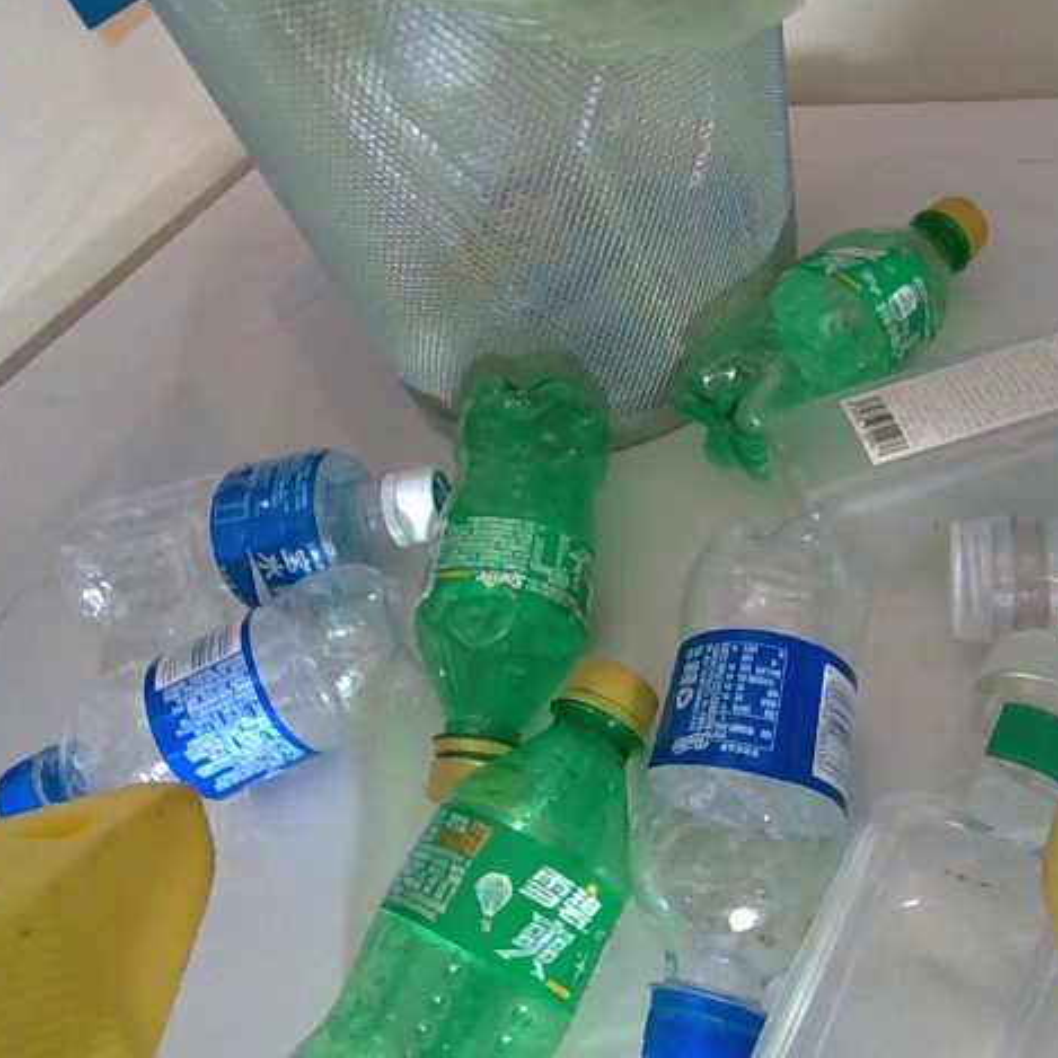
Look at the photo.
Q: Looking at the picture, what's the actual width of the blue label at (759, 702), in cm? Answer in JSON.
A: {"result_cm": 5.2}
